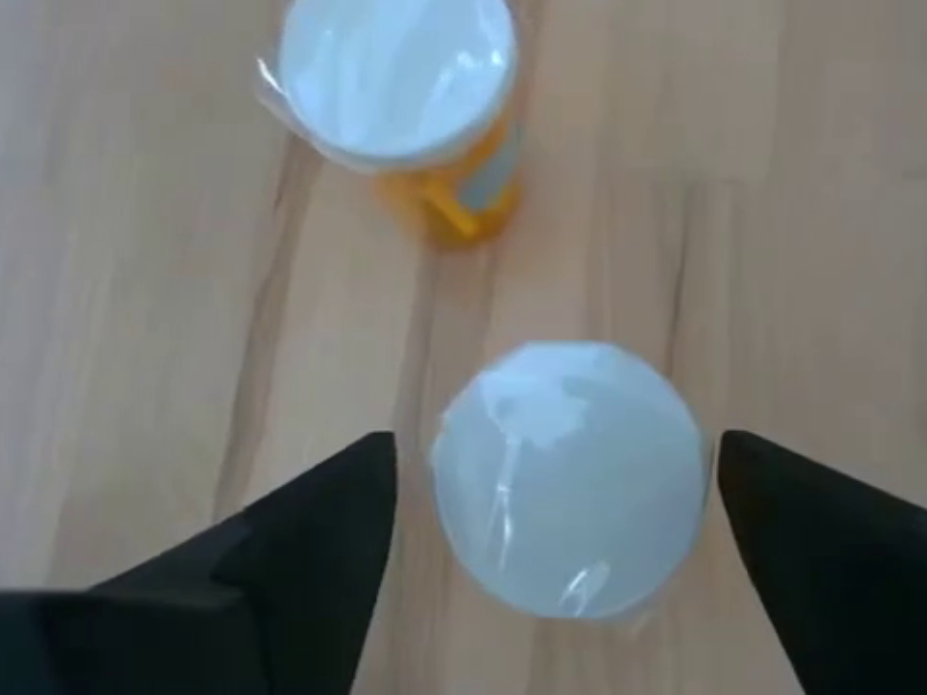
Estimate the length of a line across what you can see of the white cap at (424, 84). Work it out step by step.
True size ~ 4.3 cm
Edge pixels: (280, 84), (510, 84)
Size in the image = 510 - 280 = 230 px
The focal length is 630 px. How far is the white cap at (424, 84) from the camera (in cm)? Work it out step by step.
Distance from the camera = focal length * true size / size in the image = 630 * 4.3 / 230 = 11.8 cm
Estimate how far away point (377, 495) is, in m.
0.095
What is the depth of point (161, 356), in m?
0.182
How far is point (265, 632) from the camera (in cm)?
6.2
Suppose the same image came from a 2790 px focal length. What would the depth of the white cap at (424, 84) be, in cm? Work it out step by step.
Distance from the camera = focal length * true size / size in the image = 2790 * 4.3 / 230 = 52.2 cm
